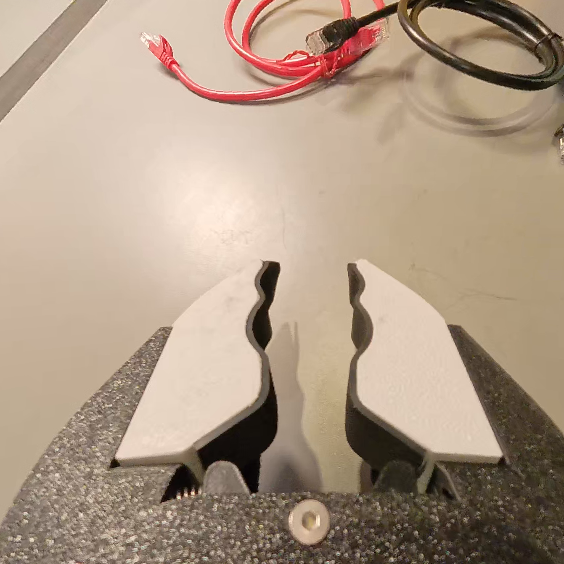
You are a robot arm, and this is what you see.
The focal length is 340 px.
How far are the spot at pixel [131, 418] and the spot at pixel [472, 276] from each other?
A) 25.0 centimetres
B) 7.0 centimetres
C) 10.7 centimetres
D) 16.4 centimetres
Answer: D
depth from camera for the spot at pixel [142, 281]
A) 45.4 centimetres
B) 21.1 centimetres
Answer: B
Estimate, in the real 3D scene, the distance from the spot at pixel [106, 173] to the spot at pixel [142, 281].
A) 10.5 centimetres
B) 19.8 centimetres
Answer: A
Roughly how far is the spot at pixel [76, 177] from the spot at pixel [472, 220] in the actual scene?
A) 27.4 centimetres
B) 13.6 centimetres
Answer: A
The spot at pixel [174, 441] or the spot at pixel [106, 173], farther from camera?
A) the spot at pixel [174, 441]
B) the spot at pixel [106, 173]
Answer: B
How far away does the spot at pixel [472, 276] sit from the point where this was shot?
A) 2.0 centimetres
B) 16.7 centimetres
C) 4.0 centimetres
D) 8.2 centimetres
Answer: B
